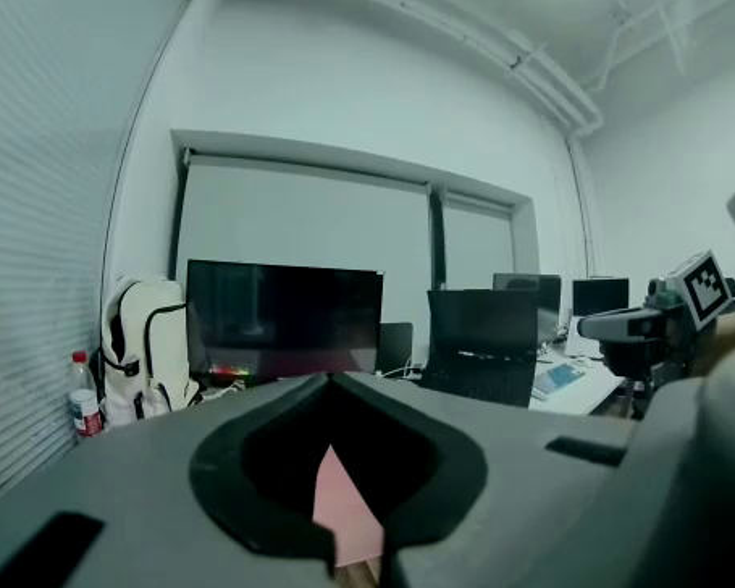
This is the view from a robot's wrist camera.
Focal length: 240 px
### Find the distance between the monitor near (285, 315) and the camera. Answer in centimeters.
71.3 cm, roughly.

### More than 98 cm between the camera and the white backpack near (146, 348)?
nope

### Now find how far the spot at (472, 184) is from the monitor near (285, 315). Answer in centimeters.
Roughly 135.7 cm.

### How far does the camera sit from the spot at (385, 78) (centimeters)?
Its depth is about 107.2 cm.

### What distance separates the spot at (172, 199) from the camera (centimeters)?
I'd say 81.7 cm.

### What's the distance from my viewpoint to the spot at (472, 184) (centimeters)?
139.6 cm, roughly.

